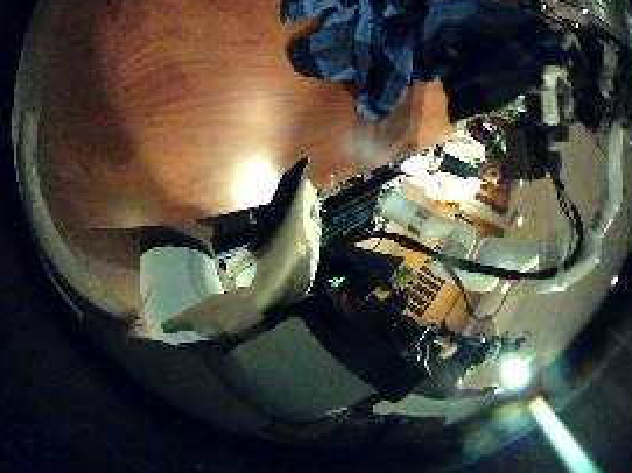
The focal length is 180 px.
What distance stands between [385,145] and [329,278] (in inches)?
16.69

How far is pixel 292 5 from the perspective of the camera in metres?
0.060

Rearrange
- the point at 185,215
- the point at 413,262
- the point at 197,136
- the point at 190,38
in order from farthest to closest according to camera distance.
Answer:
the point at 413,262, the point at 185,215, the point at 197,136, the point at 190,38

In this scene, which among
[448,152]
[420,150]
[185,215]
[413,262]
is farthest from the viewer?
[413,262]

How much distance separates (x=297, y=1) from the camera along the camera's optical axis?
5.6 cm

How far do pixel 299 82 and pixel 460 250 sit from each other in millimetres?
529

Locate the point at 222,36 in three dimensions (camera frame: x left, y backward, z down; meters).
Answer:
(0.086, -0.067, -0.139)

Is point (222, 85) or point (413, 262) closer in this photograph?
point (222, 85)

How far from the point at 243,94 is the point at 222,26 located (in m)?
0.065

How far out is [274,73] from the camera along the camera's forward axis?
11.2 cm

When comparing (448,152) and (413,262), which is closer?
(448,152)

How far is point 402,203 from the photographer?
0.533m

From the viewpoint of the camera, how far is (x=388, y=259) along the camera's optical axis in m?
0.580

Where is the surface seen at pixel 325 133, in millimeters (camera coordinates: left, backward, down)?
(-11, -200, -127)

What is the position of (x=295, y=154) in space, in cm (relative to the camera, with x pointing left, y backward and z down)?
(2.7, -19.9, -9.4)

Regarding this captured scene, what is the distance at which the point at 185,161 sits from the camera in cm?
13.9

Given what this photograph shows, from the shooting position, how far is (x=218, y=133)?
0.135m

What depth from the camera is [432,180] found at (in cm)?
109.1

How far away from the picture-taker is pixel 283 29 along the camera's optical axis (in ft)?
0.260

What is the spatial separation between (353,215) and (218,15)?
0.512 metres

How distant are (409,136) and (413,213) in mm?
247

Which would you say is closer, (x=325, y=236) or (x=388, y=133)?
(x=388, y=133)

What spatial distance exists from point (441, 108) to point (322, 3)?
1.792ft
